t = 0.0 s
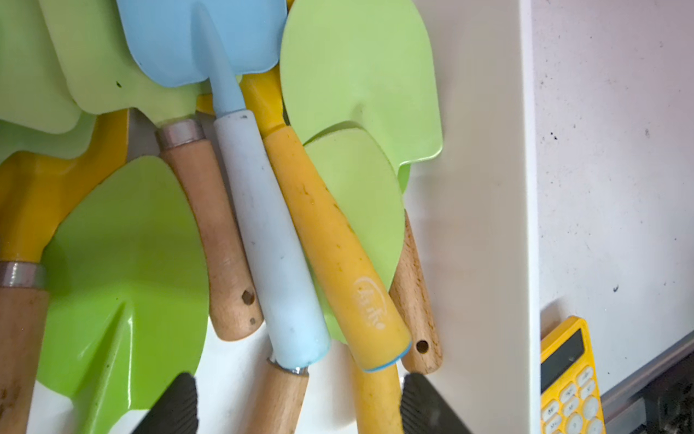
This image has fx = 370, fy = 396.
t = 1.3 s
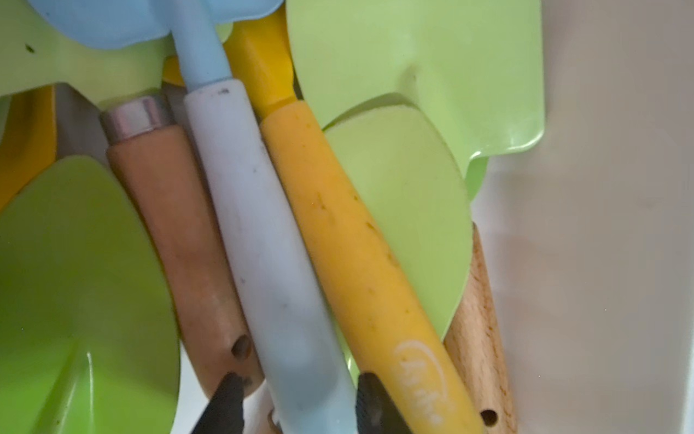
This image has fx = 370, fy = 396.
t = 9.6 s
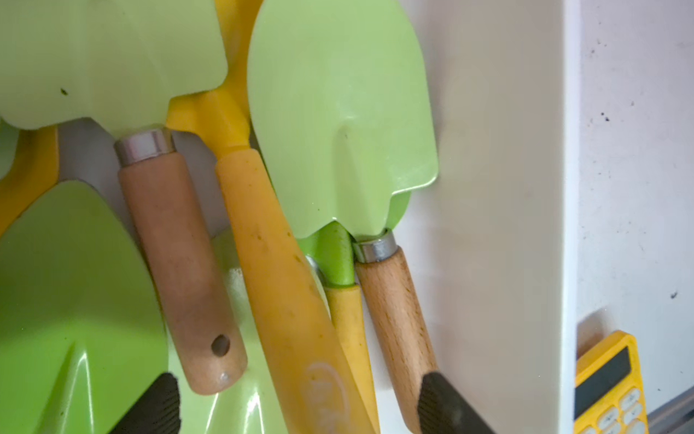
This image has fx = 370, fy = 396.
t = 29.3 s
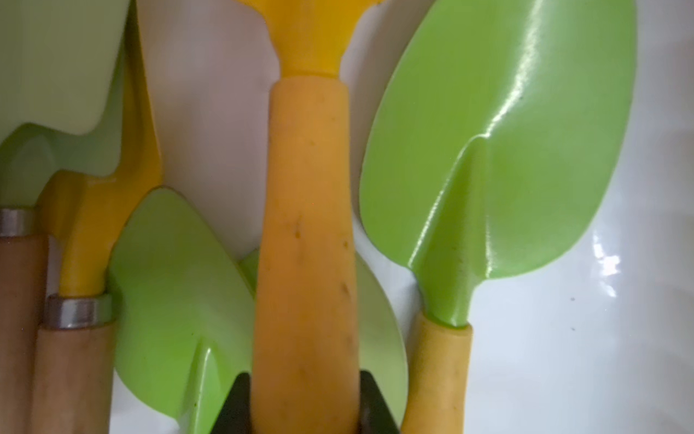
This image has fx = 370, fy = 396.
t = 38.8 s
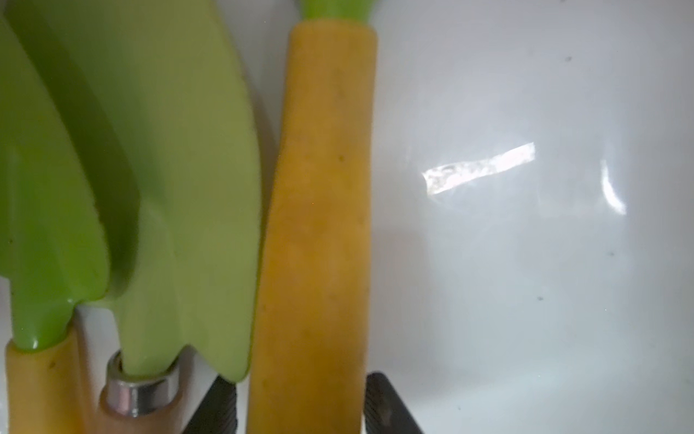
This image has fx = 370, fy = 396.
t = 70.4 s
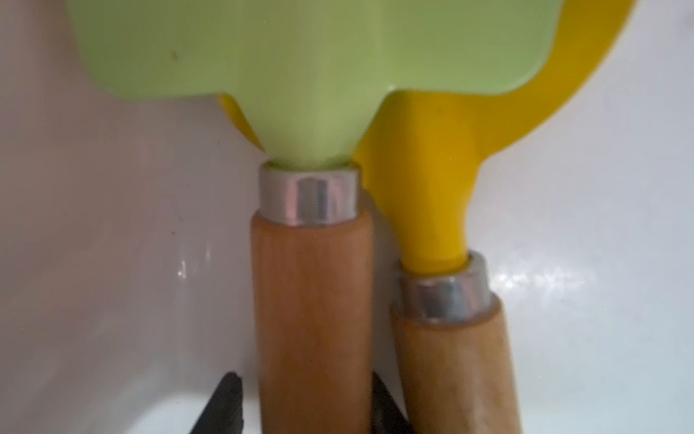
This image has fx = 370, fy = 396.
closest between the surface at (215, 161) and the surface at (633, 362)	The surface at (215, 161)
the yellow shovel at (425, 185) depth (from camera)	70mm
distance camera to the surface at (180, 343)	94mm
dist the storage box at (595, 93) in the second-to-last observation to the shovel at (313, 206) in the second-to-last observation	62mm
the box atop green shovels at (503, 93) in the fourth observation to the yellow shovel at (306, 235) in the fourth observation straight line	65mm
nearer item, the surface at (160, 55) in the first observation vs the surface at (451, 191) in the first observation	The surface at (160, 55) in the first observation
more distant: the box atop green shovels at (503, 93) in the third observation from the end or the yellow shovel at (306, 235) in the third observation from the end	The box atop green shovels
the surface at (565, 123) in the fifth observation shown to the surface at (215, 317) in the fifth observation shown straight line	85mm
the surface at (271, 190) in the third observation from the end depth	73mm
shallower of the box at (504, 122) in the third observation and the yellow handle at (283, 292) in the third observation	The yellow handle
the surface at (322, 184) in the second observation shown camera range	100mm
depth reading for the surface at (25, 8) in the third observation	87mm
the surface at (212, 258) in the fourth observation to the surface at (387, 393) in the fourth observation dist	67mm
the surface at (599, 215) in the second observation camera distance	116mm
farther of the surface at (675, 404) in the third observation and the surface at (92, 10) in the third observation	The surface at (675, 404) in the third observation
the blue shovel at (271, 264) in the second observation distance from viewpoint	96mm
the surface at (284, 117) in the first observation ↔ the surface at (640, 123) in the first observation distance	302mm
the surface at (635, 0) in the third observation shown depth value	220mm
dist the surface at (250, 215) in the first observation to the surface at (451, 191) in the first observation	100mm
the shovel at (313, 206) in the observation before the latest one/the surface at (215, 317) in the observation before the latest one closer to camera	The shovel at (313, 206) in the observation before the latest one
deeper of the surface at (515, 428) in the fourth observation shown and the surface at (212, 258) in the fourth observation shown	The surface at (515, 428) in the fourth observation shown
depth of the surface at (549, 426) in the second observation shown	141mm
